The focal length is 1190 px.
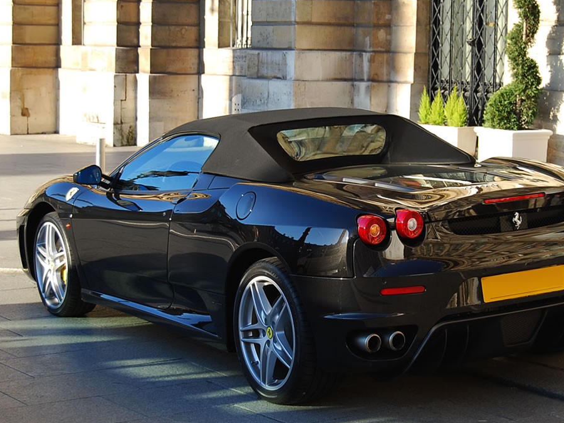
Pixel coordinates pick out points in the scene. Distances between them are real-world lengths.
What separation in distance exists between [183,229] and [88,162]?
554 inches

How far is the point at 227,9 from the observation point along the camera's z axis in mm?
22847

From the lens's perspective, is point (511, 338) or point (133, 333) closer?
point (511, 338)

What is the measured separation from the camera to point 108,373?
20.3ft

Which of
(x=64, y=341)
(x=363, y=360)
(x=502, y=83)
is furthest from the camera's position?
(x=502, y=83)

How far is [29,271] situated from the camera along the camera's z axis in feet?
26.1

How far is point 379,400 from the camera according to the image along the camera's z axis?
18.4 feet

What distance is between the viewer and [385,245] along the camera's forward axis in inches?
203

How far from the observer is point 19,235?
800 centimetres

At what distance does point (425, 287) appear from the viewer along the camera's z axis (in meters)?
5.16

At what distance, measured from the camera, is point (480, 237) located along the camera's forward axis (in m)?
5.34

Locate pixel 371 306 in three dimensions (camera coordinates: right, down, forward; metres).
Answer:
(0.39, 0.41, 5.14)

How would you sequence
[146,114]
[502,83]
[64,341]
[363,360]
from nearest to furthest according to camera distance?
1. [363,360]
2. [64,341]
3. [502,83]
4. [146,114]

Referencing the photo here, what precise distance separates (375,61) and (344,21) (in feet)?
2.77

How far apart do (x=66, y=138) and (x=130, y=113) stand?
2419 millimetres

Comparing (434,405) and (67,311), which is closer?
(434,405)

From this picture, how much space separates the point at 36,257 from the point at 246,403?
8.98 ft

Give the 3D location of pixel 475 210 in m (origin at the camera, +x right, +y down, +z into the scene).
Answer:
(0.87, -0.01, 5.33)

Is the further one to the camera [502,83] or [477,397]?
[502,83]

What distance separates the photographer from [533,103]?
1585cm

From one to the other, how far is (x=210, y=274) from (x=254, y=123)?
881 millimetres

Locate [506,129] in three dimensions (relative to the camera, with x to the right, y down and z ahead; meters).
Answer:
(2.98, -1.09, 15.69)

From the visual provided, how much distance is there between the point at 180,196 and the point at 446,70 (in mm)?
12713
